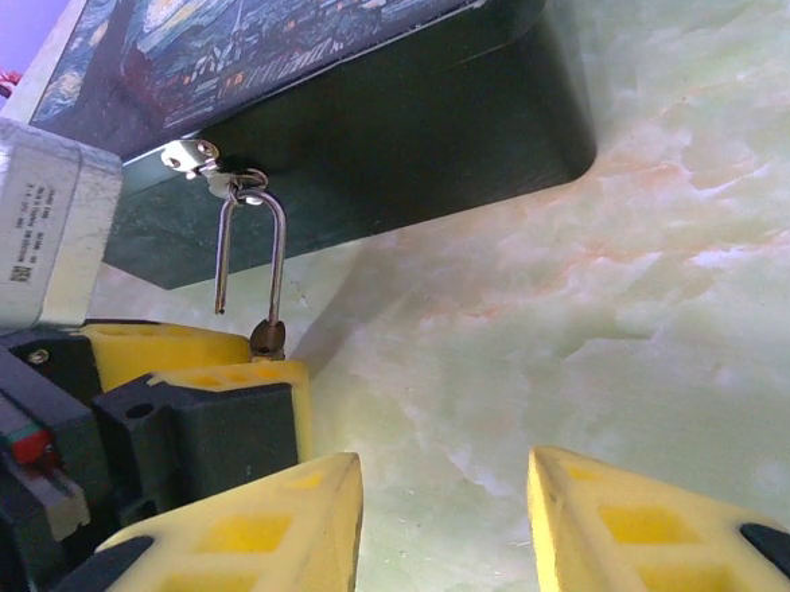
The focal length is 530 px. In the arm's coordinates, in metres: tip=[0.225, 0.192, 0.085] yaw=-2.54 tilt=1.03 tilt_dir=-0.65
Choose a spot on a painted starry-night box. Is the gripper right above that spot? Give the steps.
Painted starry-night box: pixel (390, 80)
Spot straight below the gripper: (565, 508)
Offset right in the picture ≈ -0.013 m
Offset up in the picture ≈ 0.107 m
Picture right, in the arm's axes = (cos(yaw), sin(yaw)) = (cos(-2.54), sin(-2.54)) = (-0.824, -0.566)
Picture up, in the arm's axes = (-sin(yaw), cos(yaw)) = (0.566, -0.824)
Move = offset right × picture right + offset up × picture up = -0.013 × (-0.824, -0.566) + 0.107 × (0.566, -0.824) = (0.071, -0.081) m
New position = tip + move = (0.225, 0.192) + (0.071, -0.081) = (0.296, 0.111) m
Distance to move = √(0.071² + (-0.081)²) = 0.108 m
Lined up (within 0.02 m)? 0.108 ≥ 0.02, so no
